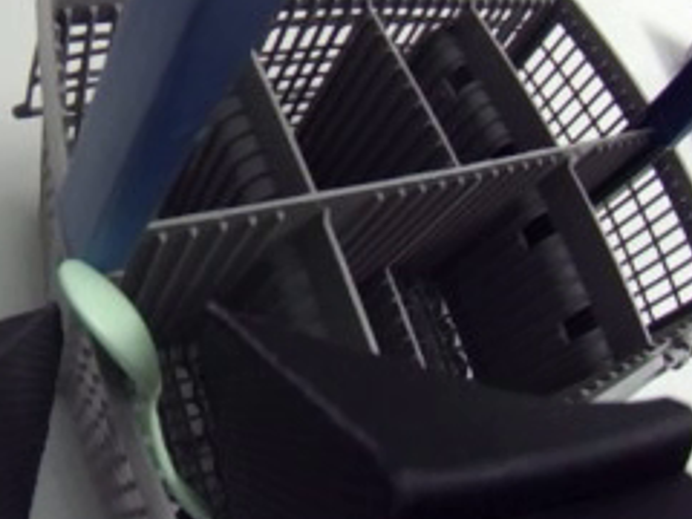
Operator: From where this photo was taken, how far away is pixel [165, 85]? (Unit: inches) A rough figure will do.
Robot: Maybe 3 in.
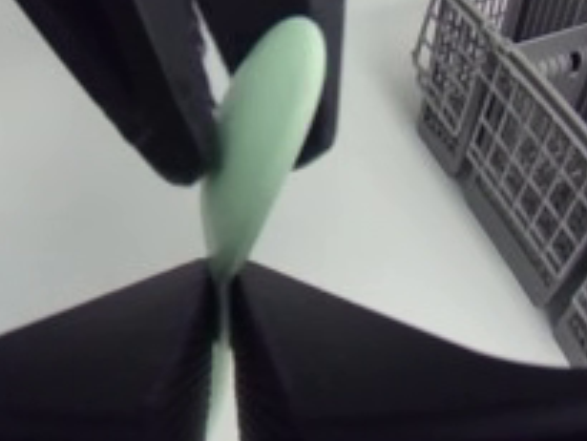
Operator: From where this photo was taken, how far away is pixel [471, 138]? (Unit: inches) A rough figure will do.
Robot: Maybe 14 in.
